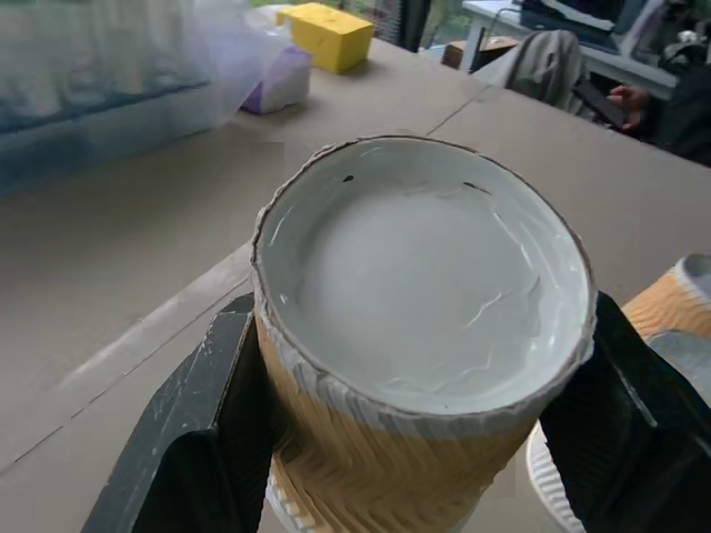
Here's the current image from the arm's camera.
Question: please estimate depth for pixel 280,147
Answer: roughly 15.5 in

Question: Camera-wise, pixel 122,395 or pixel 638,382, which is closer?
Answer: pixel 638,382

Question: Guess how far pixel 317,161 is from the lens.
Answer: roughly 2.8 in

